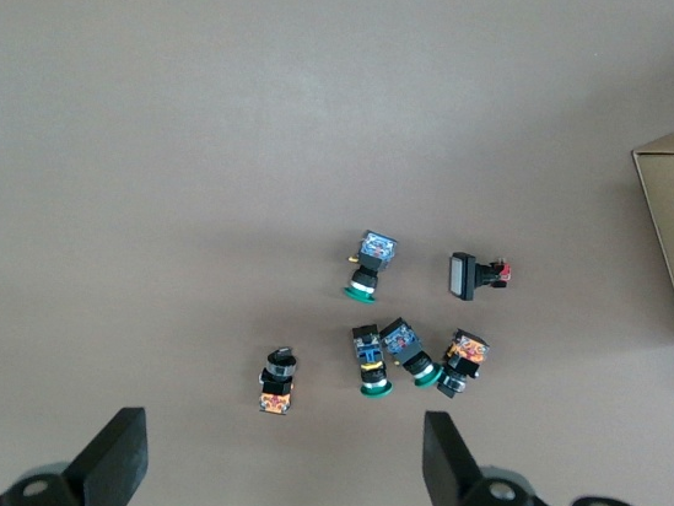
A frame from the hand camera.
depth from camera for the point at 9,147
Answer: 52.8 cm
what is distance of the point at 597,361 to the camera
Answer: 58.4 cm
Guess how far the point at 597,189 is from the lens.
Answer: 54.6 cm
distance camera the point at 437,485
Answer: 13.3 cm
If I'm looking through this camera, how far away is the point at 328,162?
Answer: 53.6 cm
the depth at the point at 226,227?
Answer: 54.8 cm
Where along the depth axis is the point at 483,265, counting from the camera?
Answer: 54.7 cm
